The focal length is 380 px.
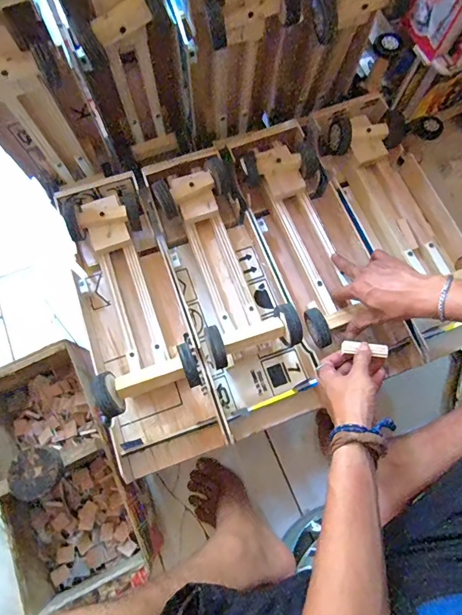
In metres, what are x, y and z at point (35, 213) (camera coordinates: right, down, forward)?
(-0.418, -0.202, 0.812)

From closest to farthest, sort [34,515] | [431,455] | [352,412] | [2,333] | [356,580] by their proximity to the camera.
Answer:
[356,580] < [352,412] < [431,455] < [34,515] < [2,333]

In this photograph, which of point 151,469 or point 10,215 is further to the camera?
point 10,215

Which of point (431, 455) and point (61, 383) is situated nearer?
point (431, 455)

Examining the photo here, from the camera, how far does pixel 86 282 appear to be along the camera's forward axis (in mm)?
629

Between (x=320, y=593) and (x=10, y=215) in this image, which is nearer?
(x=320, y=593)

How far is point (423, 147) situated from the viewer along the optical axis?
833mm

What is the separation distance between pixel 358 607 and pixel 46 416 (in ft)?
1.700

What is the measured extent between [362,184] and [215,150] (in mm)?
261

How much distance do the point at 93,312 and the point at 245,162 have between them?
0.357 metres

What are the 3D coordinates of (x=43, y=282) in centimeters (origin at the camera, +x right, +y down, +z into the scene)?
(-39.3, -5.3, 79.5)

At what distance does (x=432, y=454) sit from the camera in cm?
51.0

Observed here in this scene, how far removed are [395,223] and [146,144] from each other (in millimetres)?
478

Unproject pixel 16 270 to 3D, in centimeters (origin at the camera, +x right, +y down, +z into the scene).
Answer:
(-44.9, -7.8, 79.7)

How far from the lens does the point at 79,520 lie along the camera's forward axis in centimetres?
56.6

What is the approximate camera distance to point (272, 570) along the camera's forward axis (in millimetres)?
507

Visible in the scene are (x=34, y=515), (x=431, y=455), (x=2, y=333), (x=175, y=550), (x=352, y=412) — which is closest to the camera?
(x=352, y=412)

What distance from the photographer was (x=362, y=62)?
30.97 inches

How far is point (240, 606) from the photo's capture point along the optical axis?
1.272 feet

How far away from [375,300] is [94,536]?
529mm

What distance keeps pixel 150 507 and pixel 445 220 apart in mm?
700

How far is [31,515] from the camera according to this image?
1.862 ft

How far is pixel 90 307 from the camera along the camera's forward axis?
63.2cm
